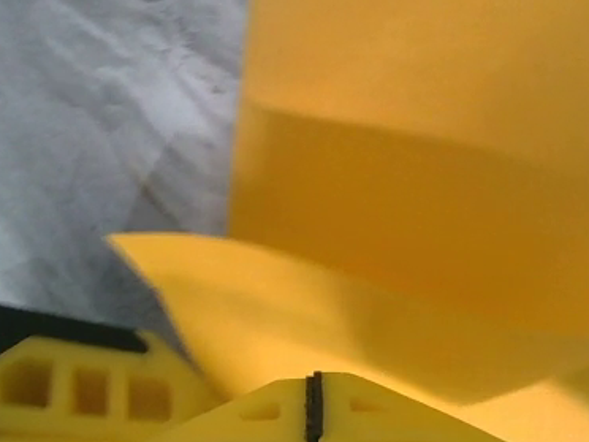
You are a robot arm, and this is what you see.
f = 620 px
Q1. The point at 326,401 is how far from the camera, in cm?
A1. About 8.3cm from the camera.

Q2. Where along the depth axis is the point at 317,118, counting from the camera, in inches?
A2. I'd say 4.6in.

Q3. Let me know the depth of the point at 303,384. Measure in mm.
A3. That's 88mm.

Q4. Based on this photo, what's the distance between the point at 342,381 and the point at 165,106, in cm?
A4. About 7.8cm, straight-line.

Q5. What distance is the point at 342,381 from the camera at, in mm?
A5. I'd estimate 89mm.

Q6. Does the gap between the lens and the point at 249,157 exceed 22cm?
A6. Nope

